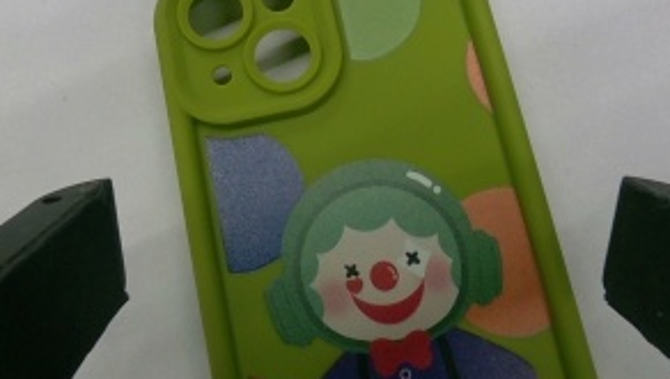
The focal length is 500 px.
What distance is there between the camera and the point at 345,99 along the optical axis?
4.30 inches

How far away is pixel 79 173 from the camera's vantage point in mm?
116

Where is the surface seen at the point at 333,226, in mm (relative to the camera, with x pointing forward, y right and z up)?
(106, 0, -8)

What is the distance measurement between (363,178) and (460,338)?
1.50 inches

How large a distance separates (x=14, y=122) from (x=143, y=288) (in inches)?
2.04

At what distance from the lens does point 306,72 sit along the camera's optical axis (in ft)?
0.353

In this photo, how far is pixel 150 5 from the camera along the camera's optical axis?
122 mm

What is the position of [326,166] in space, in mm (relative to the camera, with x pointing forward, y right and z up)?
(107, -2, 5)

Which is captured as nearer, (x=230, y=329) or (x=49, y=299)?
(x=49, y=299)

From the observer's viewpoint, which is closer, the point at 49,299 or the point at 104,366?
the point at 49,299

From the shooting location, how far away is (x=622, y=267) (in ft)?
0.266

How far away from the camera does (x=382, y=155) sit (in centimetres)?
10.8

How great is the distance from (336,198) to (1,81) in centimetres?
8.8

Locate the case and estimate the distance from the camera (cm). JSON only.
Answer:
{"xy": [365, 217], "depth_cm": 10.6}

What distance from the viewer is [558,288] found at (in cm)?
10.5

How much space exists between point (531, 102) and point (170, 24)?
0.284 feet

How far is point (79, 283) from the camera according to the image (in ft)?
0.245

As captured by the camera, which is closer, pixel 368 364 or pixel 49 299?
pixel 49 299
